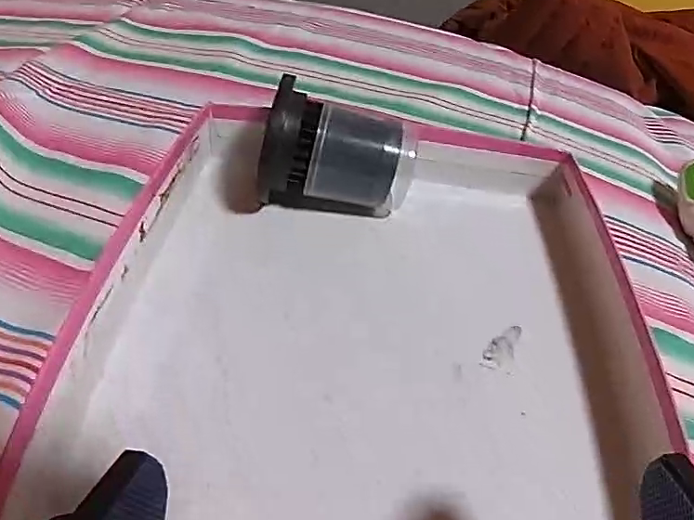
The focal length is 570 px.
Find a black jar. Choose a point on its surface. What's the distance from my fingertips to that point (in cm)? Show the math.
Where the fingertips would meet: at (400, 434), depth ≈ 13.1 cm
Black jar: at (333, 168), depth ≈ 23.0 cm
Forward = object depth - fingertip depth = 23.0 - 13.1 = 9.9 cm
Right of the fingertips ≈ -2.7 cm
Down from the fingertips ≈ -8.3 cm
Total distance = √(forward² + right² + down²) = √(9.9² + (-2.7)² + (-8.3)²) = 13.2 cm
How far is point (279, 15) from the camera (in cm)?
42.8
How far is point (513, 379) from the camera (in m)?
0.199
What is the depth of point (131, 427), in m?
0.160
